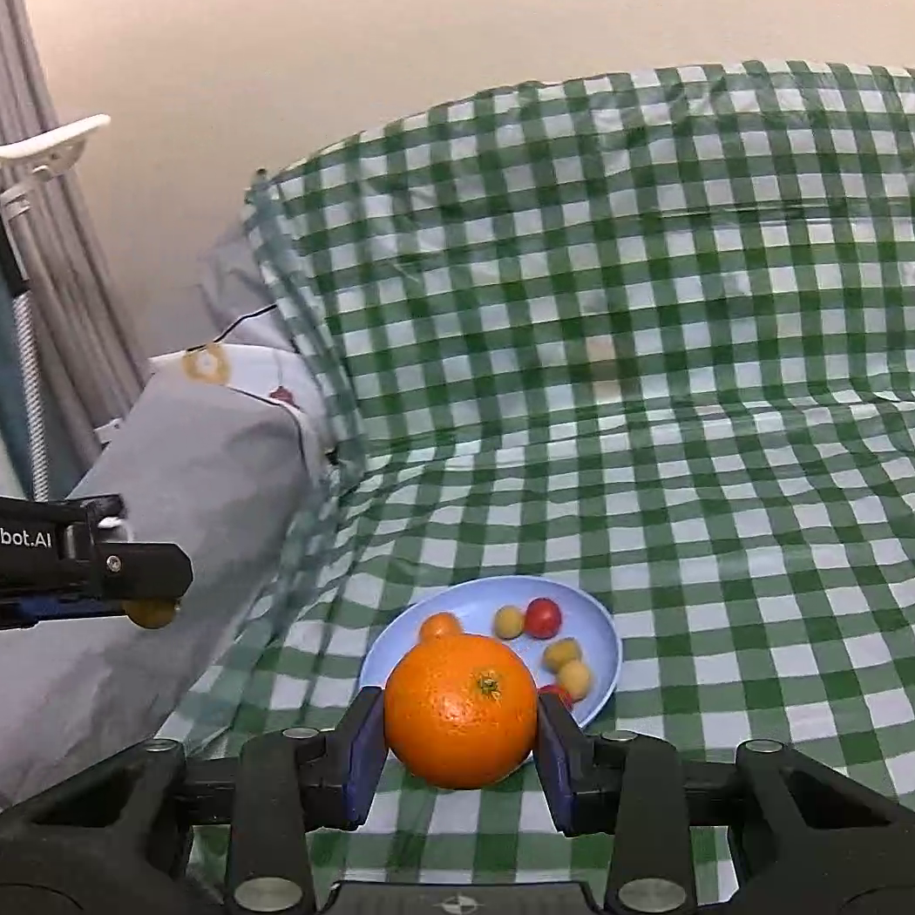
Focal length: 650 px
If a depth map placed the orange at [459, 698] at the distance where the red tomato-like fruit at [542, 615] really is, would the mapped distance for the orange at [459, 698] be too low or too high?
too high

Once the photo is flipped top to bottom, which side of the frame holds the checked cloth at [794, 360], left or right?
right

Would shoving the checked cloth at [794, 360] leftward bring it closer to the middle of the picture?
yes

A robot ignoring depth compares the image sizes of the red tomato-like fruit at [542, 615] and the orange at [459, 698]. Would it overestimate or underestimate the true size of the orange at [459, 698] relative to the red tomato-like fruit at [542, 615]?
overestimate

